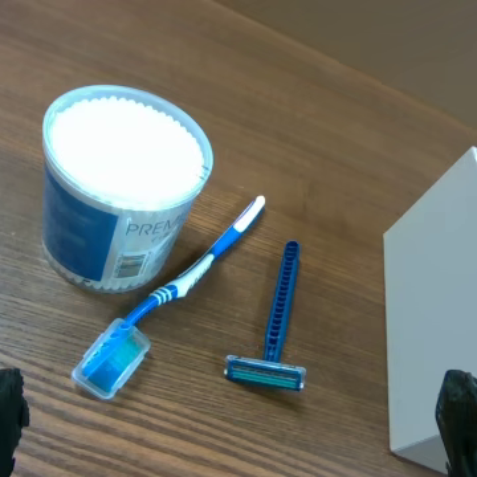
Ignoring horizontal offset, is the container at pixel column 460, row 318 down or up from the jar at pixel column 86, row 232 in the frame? down
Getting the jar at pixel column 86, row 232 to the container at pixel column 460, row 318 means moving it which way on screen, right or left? right
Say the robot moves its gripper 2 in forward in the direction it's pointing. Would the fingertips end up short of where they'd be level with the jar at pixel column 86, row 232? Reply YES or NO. YES
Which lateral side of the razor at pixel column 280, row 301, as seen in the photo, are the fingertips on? left
